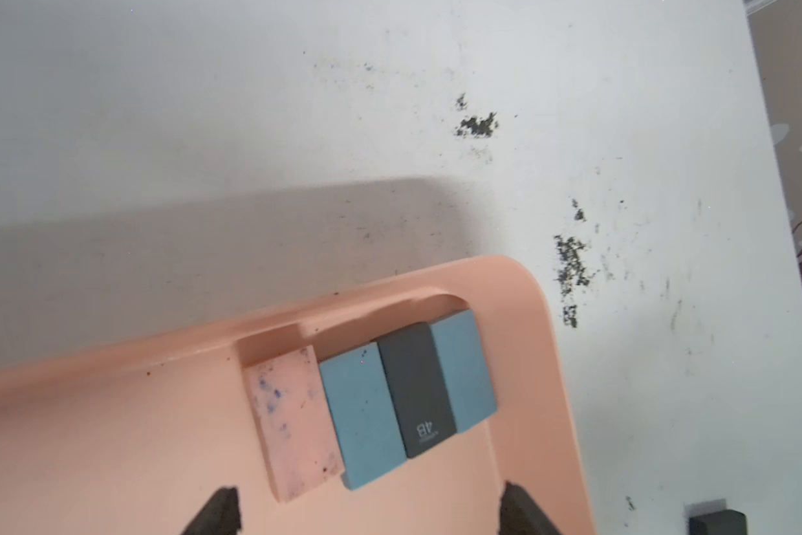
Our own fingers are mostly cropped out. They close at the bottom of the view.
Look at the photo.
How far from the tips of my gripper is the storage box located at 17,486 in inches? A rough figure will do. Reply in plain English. Distance from the fingertips to the storage box located at 17,486: 4 in.
